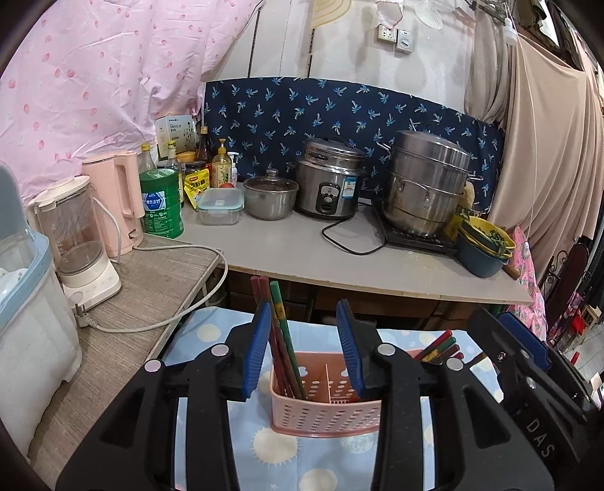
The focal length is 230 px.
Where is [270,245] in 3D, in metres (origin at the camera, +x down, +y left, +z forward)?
(0.001, 0.087, 0.630)

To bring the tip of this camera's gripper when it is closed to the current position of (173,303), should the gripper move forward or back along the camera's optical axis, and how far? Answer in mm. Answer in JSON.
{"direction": "forward", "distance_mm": 233}

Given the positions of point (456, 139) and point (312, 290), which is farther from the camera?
point (456, 139)

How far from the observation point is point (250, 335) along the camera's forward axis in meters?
0.09

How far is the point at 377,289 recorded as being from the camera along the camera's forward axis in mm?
526

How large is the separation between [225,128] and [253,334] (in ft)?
3.58

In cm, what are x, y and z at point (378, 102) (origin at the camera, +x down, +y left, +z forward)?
(-59.2, -31.5, 79.9)

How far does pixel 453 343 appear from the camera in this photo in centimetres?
16.9

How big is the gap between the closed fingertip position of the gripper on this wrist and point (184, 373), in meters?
0.08

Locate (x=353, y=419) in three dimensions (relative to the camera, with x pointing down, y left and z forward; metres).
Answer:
(0.205, -0.059, 0.212)

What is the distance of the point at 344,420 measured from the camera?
213 mm

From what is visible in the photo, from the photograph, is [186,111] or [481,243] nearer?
[481,243]

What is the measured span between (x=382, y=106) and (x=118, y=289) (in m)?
1.07

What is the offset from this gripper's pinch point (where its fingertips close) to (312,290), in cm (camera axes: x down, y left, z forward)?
(10.0, -2.8, 55.3)

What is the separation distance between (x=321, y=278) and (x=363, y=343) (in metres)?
0.45

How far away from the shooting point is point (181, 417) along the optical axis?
0.24 metres

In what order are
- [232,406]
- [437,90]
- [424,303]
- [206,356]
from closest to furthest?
[206,356]
[232,406]
[424,303]
[437,90]

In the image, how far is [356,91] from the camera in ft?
2.59

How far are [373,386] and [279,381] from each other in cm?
19.2

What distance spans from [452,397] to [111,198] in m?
0.59

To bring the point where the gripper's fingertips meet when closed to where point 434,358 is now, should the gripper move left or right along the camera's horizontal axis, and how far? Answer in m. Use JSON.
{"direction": "right", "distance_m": 0.127}

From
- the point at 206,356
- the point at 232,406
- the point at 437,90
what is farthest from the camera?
the point at 437,90

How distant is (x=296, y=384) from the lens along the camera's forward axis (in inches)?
9.10

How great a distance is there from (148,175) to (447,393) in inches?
27.00

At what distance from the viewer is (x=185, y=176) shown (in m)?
0.75

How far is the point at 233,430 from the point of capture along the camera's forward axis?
0.797 ft
